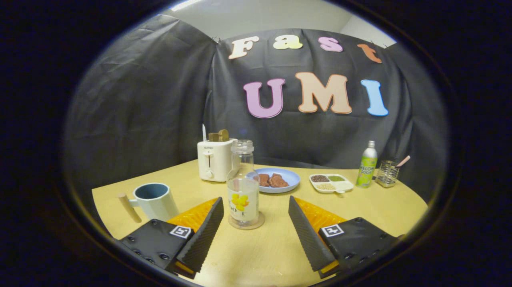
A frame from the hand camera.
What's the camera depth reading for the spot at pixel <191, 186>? 41.4 cm
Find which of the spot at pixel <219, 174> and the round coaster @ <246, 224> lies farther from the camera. The spot at pixel <219, 174>
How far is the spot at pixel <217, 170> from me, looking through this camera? 47.0 cm
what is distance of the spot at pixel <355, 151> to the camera 65.3 cm
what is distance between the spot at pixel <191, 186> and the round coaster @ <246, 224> 28.7 cm
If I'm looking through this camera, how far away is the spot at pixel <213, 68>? 99.4 cm
